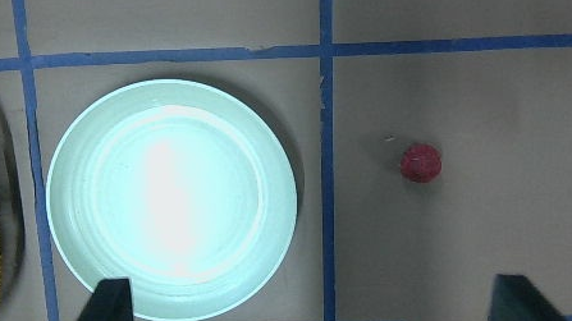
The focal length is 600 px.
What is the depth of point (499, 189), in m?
0.489
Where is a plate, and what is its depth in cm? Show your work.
Pixel: (173, 193)
Opposite edges: (63, 138), (282, 260)
Apparent span = √((282 − 63)² + (260 − 138)²) = 251 px
Physical span ≈ 19.7 cm
Depth = focal length × physical span ÷ apparent span = 600 × 19.7 ÷ 251 = 47.1 cm
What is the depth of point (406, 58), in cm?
46.9
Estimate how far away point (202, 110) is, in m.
0.466
